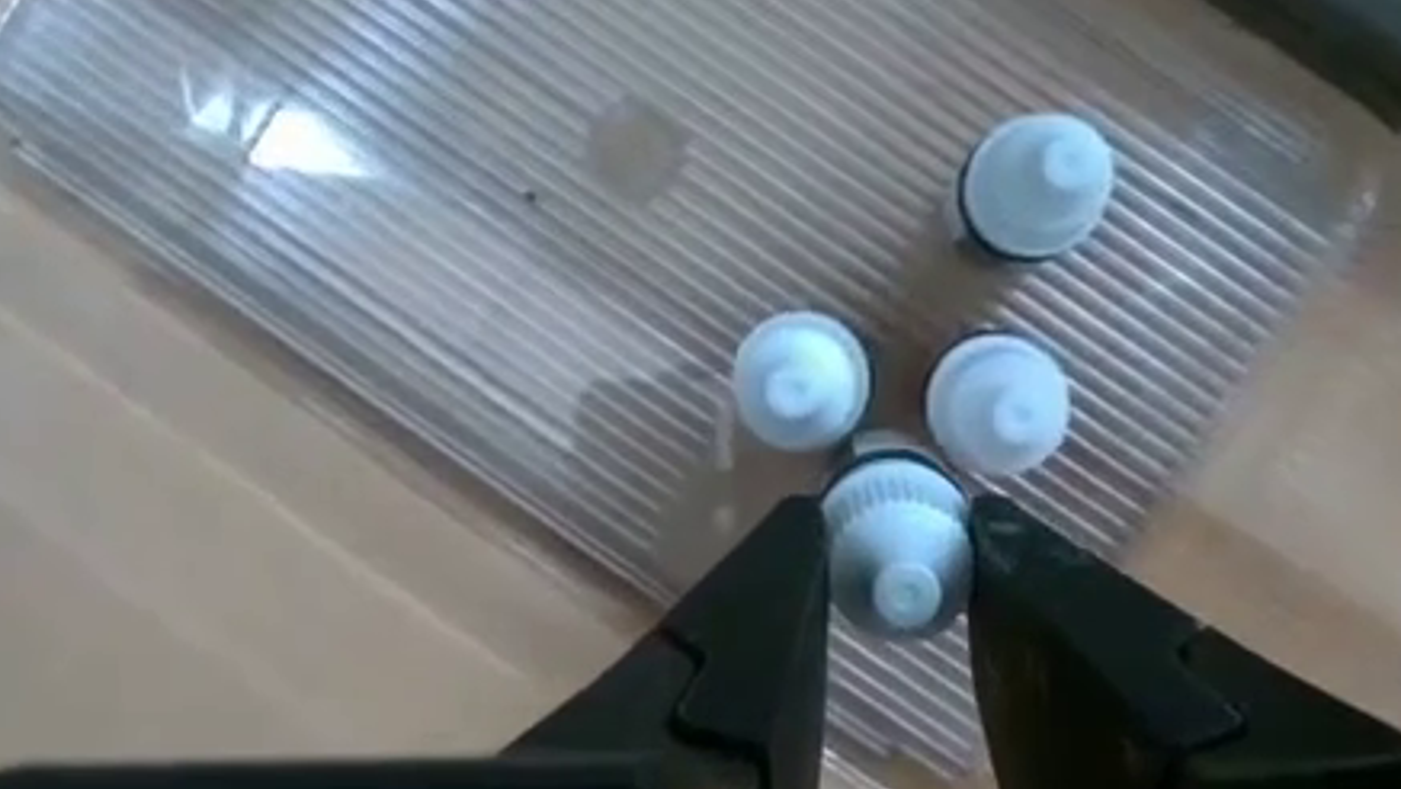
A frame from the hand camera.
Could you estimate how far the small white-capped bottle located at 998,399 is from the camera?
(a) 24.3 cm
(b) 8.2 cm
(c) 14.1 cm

c

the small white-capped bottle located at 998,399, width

1.9 cm.

